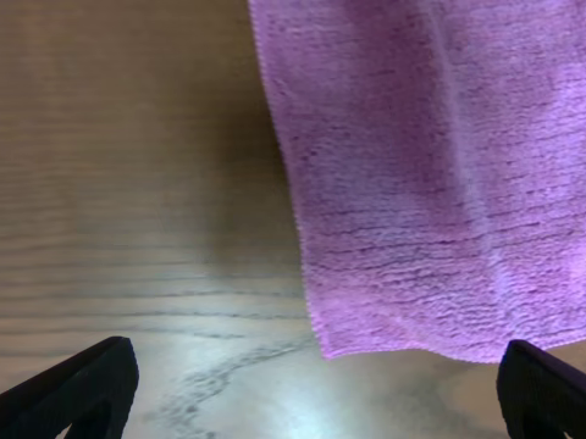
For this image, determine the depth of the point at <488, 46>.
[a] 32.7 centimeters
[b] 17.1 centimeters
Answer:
b
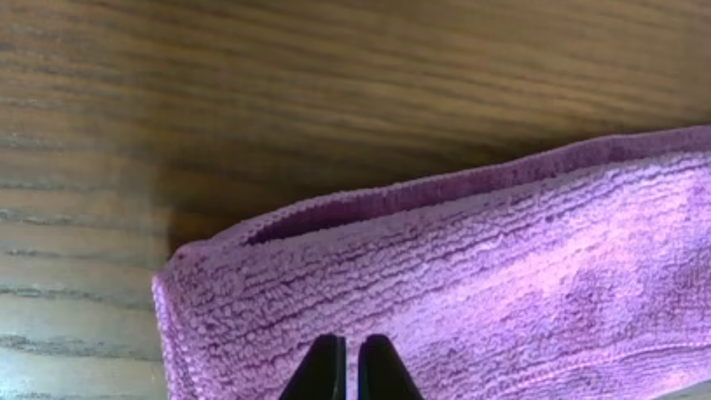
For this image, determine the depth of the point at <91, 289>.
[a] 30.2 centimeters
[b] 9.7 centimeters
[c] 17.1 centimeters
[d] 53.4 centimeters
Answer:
c
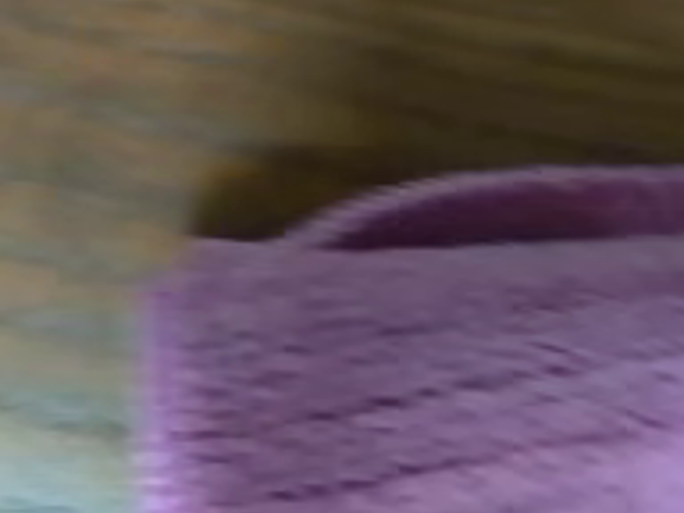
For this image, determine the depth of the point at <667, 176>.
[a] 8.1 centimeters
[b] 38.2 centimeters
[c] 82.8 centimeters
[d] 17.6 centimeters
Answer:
d
